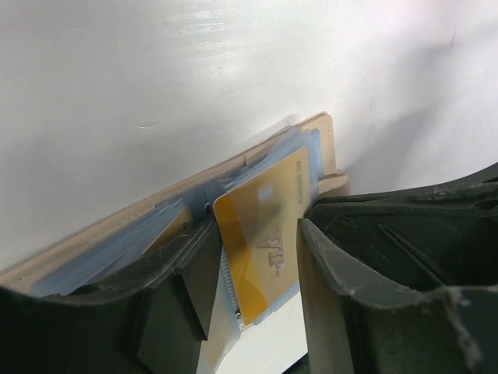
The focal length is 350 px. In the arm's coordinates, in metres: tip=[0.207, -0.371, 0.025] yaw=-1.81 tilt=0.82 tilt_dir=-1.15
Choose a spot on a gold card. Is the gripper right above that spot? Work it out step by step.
Gold card: pixel (263, 203)
Where the gripper would land: (242, 215)
Gap right in the image ≈ 0.012 m
Gap up in the image ≈ 0.002 m
Image right, in the arm's axes = (cos(yaw), sin(yaw)) = (cos(-1.81), sin(-1.81)) = (-0.237, -0.972)
Image up, in the arm's axes = (-sin(yaw), cos(yaw)) = (0.972, -0.237)
Move = gap right × image right + gap up × image up = 0.012 × (-0.237, -0.972) + 0.002 × (0.972, -0.237) = (-0.001, -0.012) m
Goal = tip + move = (0.207, -0.371) + (-0.001, -0.012) = (0.206, -0.383) m
Distance to move = √((-0.001)² + (-0.012)²) = 0.012 m
Lined up (within 0.02 m)? 0.012 < 0.02, so yes
